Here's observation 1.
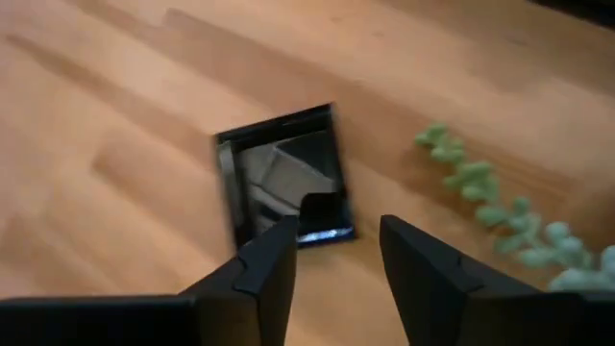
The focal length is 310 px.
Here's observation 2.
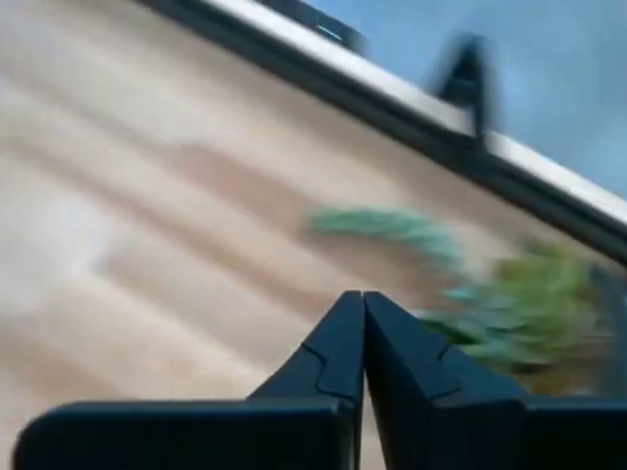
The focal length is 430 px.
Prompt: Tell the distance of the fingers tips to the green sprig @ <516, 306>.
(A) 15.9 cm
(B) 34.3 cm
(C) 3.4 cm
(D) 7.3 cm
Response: (A)

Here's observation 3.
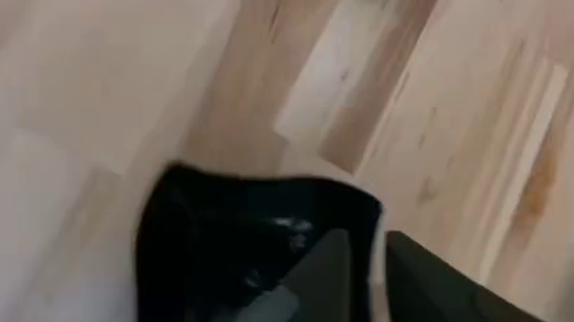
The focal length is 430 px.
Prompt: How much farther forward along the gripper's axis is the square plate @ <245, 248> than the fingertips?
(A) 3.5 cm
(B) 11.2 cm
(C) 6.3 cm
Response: (C)

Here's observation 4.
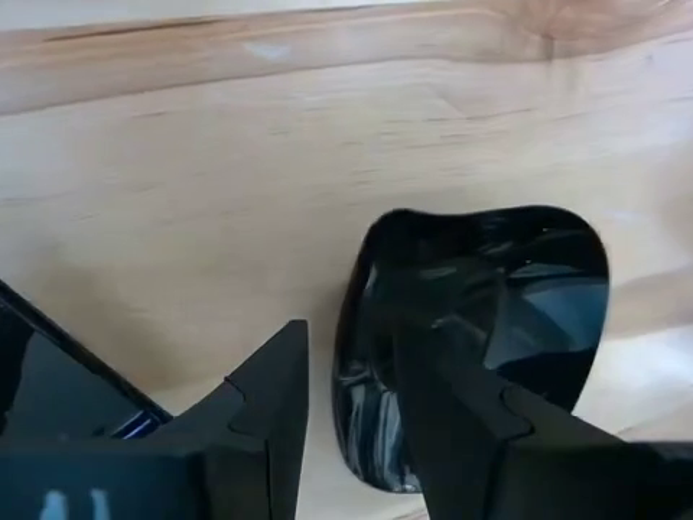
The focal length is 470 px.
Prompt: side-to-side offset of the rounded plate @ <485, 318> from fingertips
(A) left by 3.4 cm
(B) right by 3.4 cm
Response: (B)

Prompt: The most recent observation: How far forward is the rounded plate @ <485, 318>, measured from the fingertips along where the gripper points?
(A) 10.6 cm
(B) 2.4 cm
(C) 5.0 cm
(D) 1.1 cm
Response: (D)

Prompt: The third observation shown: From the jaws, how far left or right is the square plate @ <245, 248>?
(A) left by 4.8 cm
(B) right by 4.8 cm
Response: (A)

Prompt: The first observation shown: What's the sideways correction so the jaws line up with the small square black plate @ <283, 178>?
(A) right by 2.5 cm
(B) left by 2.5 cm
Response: (B)

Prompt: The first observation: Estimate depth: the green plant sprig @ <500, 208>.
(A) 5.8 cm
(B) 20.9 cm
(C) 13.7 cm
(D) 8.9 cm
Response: (C)

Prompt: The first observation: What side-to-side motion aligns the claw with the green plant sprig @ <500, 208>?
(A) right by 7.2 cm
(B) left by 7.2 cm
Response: (A)

